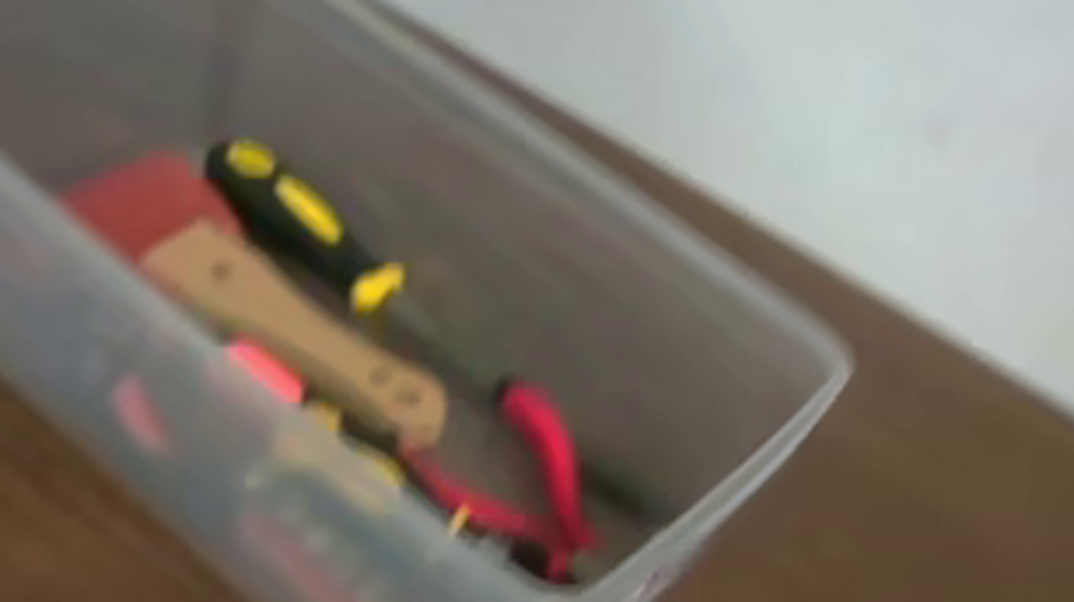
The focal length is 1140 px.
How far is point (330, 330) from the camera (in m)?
0.442
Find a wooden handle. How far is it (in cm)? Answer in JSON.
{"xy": [204, 264], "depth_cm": 44.2}
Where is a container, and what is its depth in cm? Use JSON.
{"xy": [43, 54], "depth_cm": 41.9}
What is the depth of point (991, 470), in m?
0.573
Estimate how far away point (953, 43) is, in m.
0.577
